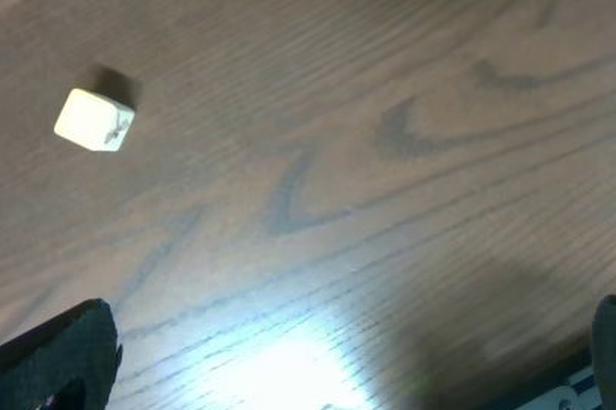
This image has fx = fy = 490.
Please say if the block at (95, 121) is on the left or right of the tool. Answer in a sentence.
The block at (95, 121) is positioned to the gripper's left.

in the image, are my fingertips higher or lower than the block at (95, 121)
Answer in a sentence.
The fingertips are lower in the image.

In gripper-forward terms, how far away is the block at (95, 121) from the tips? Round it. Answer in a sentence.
For the fingertips to be even with the block at (95, 121), the arm must advance 21 centimetres.

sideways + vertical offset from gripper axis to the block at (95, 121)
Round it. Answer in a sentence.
The alignment correction needed for the block at (95, 121) in the gripper's frame is 15 centimetres to the left and 3 centimetres down.

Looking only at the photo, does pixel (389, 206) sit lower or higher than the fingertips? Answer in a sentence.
In the photo, pixel (389, 206) appears higher than the fingertips.

